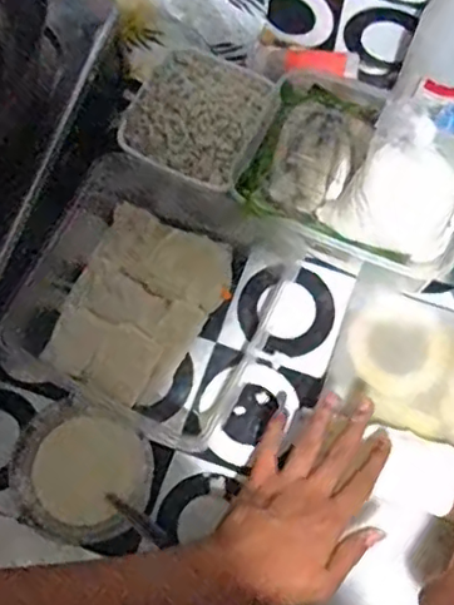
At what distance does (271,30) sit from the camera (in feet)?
2.308

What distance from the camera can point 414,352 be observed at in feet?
2.021

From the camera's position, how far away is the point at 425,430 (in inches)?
23.55

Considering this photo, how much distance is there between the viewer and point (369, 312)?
630 millimetres

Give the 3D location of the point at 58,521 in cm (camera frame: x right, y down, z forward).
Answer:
(-13.2, 17.1, 54.8)

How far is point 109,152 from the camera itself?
60.9cm

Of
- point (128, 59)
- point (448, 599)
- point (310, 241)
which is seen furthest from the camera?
point (128, 59)

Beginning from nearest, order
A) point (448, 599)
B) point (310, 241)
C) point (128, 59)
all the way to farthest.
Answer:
point (448, 599) → point (310, 241) → point (128, 59)

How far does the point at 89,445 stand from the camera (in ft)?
1.879

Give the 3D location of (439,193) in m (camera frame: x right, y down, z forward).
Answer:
(0.163, -0.084, 0.540)

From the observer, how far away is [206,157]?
0.616 meters

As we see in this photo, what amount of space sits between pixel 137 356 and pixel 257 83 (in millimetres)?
270

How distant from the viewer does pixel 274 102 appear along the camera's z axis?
23.80 inches

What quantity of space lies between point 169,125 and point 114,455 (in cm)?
28.6

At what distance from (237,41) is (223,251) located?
0.774 ft

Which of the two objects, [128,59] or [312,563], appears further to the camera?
[128,59]

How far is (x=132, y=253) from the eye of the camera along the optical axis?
2.062 feet

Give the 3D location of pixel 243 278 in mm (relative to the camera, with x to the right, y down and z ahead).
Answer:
(15, -22, 642)

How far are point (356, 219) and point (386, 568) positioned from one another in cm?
27.6

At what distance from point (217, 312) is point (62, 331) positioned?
0.457 ft

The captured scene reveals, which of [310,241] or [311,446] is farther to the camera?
[310,241]

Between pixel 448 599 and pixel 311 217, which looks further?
pixel 311 217

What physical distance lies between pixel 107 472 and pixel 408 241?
1.011 ft
